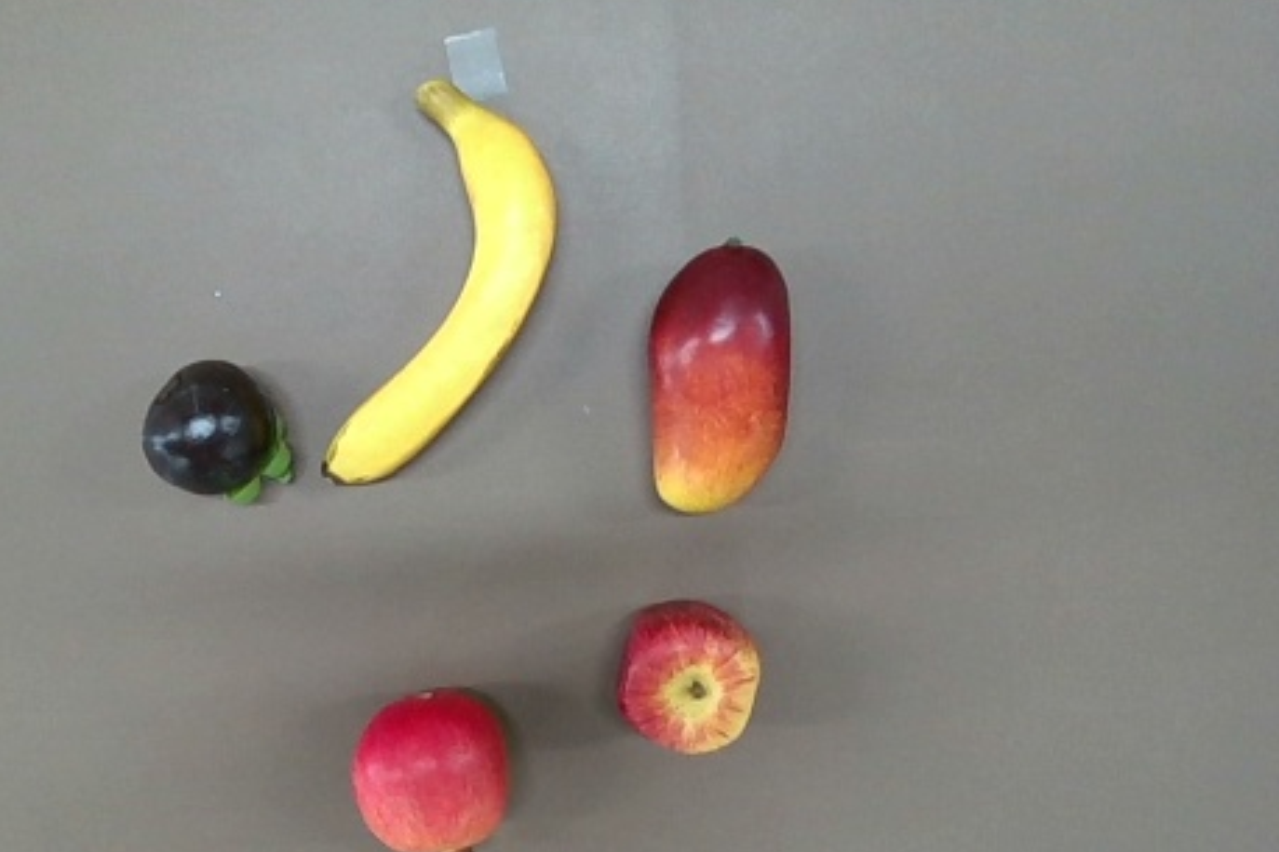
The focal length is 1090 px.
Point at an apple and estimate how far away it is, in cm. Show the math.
Pixel: (691, 669)
Endpoints: (671, 747), (707, 603)
Apparent size = sqrt((707 - 671)**2 + (747 - 603)**2) = 148 px
Real size ~ 6.8 cm
Depth = focal length * real size / apparent size = 1090 * 6.8 / 148 = 50.1 cm
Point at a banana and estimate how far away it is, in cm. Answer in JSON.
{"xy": [512, 194], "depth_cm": 48.1}
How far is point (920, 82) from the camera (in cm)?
49.3
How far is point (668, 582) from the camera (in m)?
0.543
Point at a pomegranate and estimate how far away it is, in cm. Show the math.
Pixel: (431, 761)
Endpoints: (353, 777), (506, 777)
Apparent size = 506 - 353 = 153 px
Real size ~ 7.3 cm
Depth = focal length * real size / apparent size = 1090 * 7.3 / 153 = 52.0 cm
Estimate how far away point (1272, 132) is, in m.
0.492
